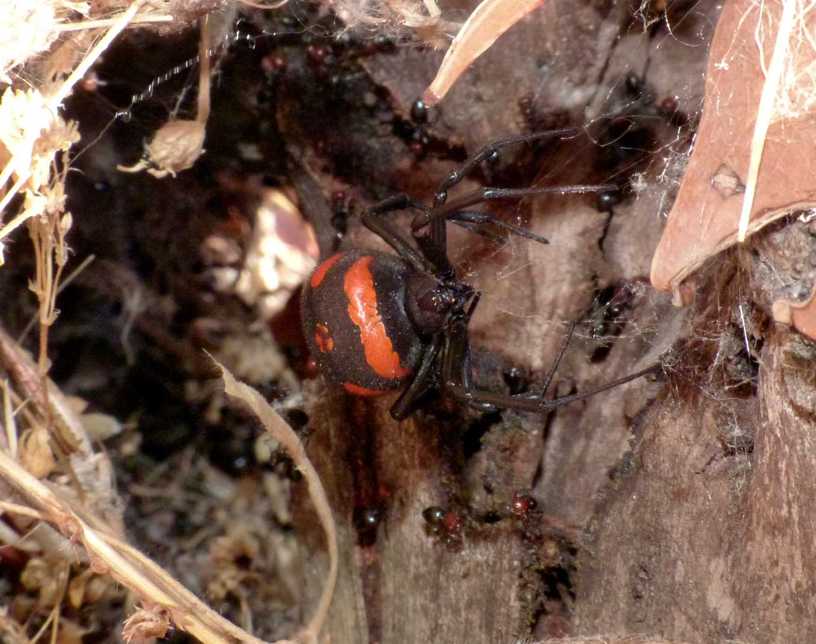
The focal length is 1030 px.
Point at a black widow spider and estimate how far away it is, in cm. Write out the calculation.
Pixel: (419, 302)
Endpoints: (343, 385), (578, 130)
Size in pixels = √((578 - 343)² + (385 - 130)²) = 347 px
True size ≈ 2.5 cm
Depth = focal length × true size / size in pixels = 1030 × 2.5 / 347 = 7.4 cm
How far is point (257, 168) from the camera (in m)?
0.080
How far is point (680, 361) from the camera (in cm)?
6.1
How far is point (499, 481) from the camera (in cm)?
7.1
